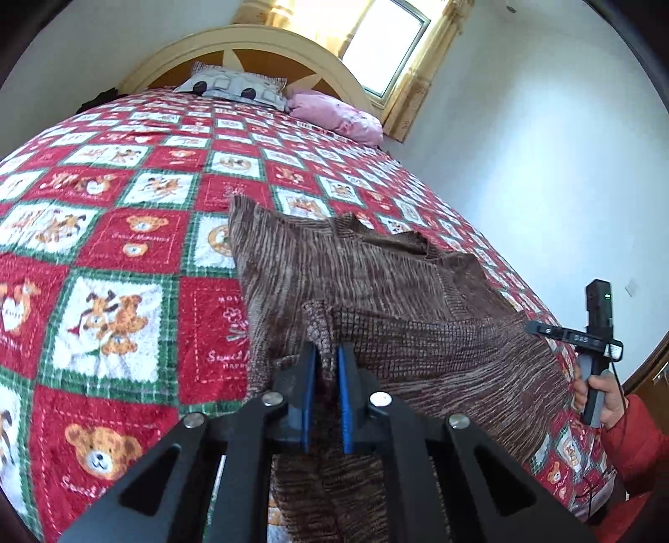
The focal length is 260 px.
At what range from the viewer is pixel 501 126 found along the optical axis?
53.38 inches

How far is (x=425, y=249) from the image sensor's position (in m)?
0.369

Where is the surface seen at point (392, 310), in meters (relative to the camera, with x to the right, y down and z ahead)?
(0.058, 0.022, 0.222)

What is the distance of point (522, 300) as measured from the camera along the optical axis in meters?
0.469

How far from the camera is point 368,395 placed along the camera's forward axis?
79 mm

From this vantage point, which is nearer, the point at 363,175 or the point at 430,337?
the point at 430,337

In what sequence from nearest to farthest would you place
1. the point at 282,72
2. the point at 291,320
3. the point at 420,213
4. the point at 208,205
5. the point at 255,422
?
the point at 255,422 → the point at 291,320 → the point at 208,205 → the point at 420,213 → the point at 282,72

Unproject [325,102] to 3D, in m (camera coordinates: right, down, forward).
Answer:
(-0.007, -1.017, 1.165)

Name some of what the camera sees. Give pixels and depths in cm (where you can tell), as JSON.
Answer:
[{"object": "quilt", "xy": [126, 259], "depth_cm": 15.0}, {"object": "headboard", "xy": [268, 42]}]

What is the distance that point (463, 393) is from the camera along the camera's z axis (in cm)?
17.8

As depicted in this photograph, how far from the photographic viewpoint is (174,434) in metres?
0.054

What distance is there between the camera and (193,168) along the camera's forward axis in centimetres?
28.7

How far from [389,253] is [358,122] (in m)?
1.292

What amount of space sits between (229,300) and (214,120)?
669 millimetres

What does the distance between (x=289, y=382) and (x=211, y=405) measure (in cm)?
6.0

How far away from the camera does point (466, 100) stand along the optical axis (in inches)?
61.44

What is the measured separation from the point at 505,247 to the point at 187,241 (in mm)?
1894

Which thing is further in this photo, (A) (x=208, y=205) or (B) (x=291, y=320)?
(A) (x=208, y=205)
